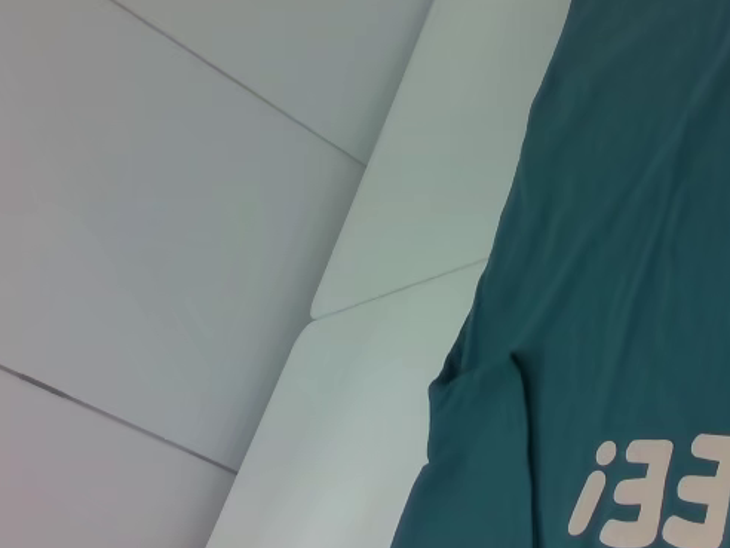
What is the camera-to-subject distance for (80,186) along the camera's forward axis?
90.8cm

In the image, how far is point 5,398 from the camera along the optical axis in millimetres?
852

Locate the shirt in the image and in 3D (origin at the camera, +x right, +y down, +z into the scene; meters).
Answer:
[701, 214], at (0.184, -0.033, 0.486)

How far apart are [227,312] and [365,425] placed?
0.966ft

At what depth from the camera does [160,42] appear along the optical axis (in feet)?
3.173

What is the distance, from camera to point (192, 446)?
92.6 cm

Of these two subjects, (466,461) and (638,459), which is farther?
(466,461)

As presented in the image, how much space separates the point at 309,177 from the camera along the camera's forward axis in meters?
1.025

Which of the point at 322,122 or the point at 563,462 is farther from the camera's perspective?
the point at 322,122

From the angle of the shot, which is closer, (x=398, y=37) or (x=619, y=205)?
(x=619, y=205)

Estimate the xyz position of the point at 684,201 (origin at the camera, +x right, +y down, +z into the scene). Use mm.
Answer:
(181, -41, 504)

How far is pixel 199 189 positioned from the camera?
37.90 inches

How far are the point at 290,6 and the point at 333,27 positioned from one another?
0.183 feet

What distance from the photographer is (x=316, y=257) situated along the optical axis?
101.5cm

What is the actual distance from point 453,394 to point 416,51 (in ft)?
2.046

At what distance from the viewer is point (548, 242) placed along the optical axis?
60.4cm

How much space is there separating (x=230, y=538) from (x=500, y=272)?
393mm

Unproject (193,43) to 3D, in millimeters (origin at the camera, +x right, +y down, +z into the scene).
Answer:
(-183, -247, 983)
